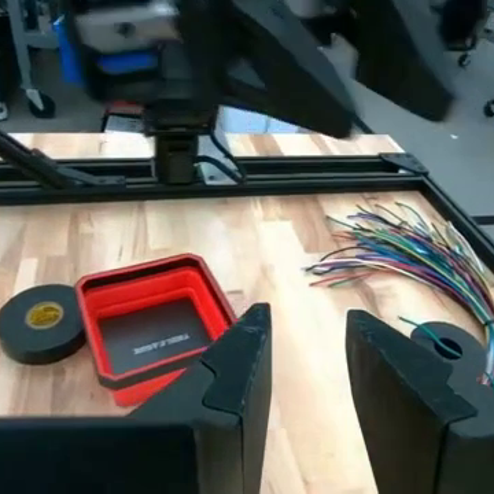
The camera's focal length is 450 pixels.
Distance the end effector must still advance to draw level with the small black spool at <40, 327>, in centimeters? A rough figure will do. 23 centimeters
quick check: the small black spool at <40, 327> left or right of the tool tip Left
